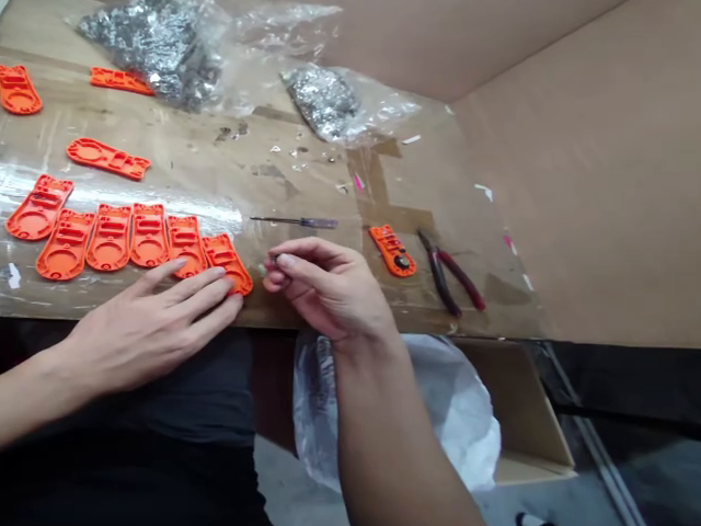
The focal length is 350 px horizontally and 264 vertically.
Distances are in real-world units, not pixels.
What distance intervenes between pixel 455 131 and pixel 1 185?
0.791 m

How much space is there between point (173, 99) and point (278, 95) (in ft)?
0.622

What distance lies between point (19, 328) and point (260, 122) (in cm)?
63.5

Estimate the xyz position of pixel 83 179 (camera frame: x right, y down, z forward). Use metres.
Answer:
(-0.263, -0.109, 0.281)

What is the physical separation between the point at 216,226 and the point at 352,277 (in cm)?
15.8

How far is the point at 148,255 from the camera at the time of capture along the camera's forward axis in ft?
1.001

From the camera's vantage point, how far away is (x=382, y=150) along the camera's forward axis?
611 mm

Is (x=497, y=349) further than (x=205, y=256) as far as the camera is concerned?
Yes

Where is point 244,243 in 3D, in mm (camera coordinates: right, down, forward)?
(-114, -26, 389)

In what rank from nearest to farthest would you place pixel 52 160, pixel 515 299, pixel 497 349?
1. pixel 52 160
2. pixel 515 299
3. pixel 497 349

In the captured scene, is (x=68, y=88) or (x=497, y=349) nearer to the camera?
(x=68, y=88)

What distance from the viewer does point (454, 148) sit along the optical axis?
744mm

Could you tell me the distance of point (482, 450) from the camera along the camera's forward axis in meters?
0.719

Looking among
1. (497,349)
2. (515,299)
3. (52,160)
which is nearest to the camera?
(52,160)

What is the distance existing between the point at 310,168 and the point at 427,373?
62.7 cm

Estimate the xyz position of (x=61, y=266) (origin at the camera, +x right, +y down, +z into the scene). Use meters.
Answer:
(-0.244, 0.013, 0.246)

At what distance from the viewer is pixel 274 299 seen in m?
0.390

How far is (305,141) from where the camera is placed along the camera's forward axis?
1.669ft

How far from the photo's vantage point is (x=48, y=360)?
0.704 feet

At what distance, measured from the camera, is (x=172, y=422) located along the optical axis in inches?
14.03

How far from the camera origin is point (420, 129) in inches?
27.91

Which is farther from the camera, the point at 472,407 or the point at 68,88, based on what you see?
the point at 472,407

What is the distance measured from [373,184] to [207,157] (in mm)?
269
